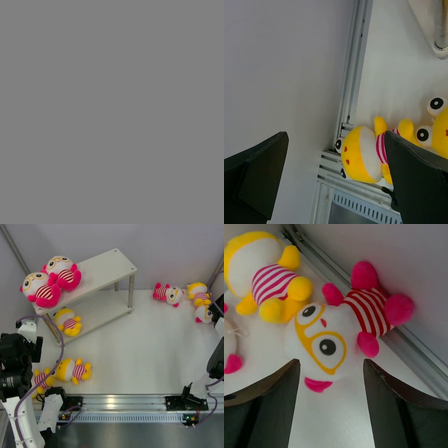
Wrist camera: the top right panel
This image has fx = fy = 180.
Is the metal shelf leg at [444, 22] found on the right side of the jaws from the camera's view?
Answer: Yes
The metal shelf leg at [444, 22] — how far ahead of the fingertips along the approach axis (millimetres)? Digits only.
Answer: 183
